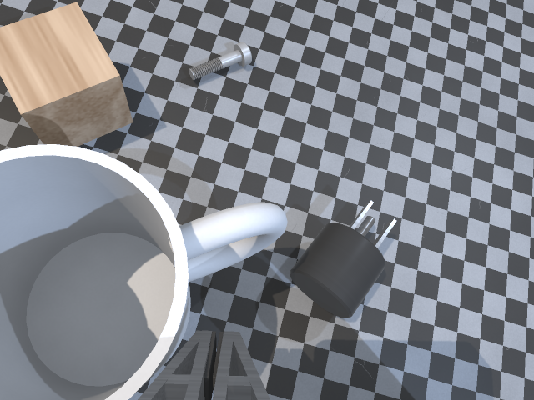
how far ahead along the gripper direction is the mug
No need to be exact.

0.07 metres

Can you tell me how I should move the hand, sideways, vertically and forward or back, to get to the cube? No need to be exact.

left 0.07 metres, up 0.06 metres, forward 0.08 metres

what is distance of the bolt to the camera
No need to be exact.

0.21 metres

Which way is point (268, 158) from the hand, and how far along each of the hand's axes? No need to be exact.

right 0.01 metres, up 0.02 metres, forward 0.12 metres

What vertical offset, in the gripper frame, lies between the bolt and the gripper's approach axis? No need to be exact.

up 0.06 metres

